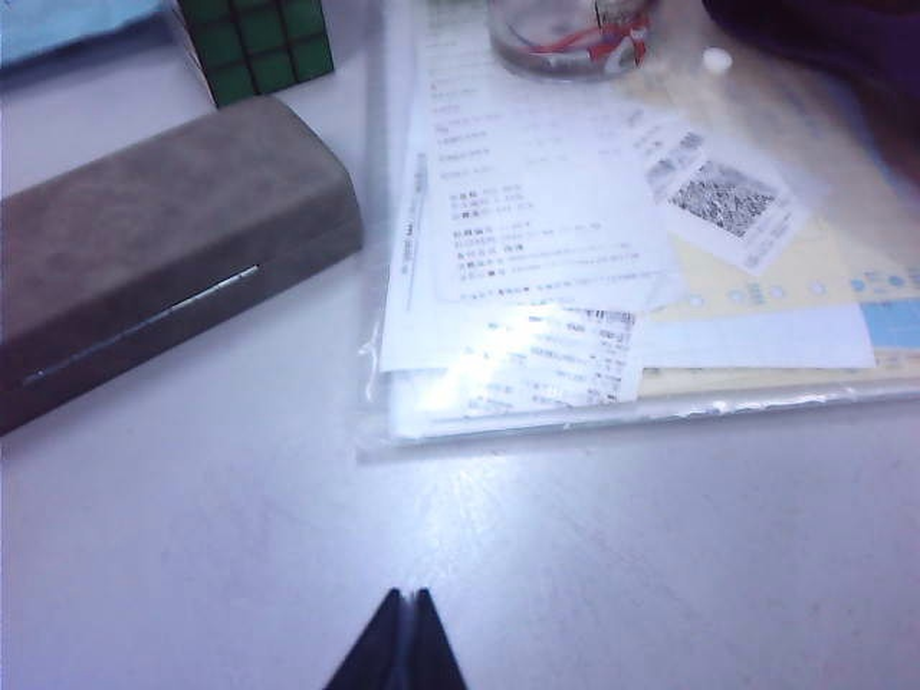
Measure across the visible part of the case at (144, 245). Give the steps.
Actual size ≈ 6.8 cm
Edges: (100, 160), (191, 336)
Apparent size = √((191 - 100)² + (336 - 160)²) = 198 px
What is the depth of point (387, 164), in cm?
26.3
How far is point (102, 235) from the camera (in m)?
0.202
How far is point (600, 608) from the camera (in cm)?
16.5
